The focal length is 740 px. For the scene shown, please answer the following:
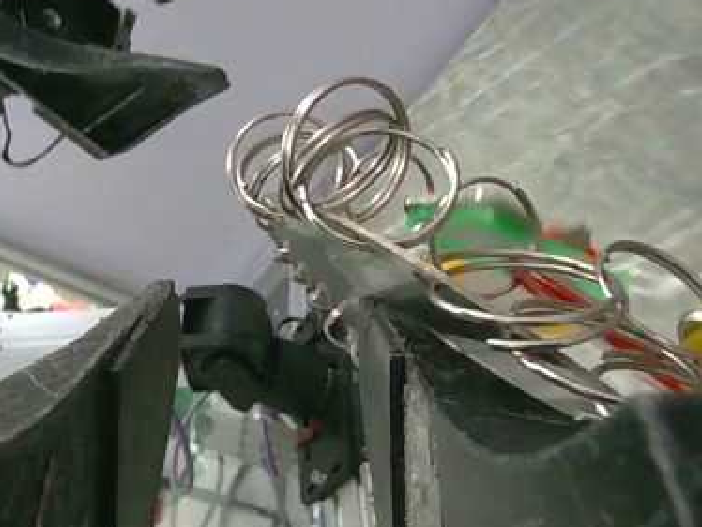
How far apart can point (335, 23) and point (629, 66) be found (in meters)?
0.332

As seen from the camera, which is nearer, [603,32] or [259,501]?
[603,32]

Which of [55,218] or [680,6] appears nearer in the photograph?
[680,6]

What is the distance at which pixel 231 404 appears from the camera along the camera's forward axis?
62.0 cm

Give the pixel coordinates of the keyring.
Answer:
(333, 164)

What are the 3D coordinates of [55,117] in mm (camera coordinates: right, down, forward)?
(-148, -73, 355)

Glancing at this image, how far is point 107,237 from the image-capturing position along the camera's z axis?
91.5 centimetres

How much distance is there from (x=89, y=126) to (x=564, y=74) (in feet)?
1.261

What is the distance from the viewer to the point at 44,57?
324mm

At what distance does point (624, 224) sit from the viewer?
1.563 ft

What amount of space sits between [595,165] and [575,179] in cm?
1.7

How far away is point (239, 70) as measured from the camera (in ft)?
2.565

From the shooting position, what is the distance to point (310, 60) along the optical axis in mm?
782

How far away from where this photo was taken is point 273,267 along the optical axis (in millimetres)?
922

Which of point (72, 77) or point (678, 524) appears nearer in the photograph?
point (678, 524)

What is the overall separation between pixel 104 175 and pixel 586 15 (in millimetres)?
556

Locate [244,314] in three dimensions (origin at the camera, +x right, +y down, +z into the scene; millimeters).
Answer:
(-88, 41, 611)

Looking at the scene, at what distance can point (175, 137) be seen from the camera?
83.0 cm
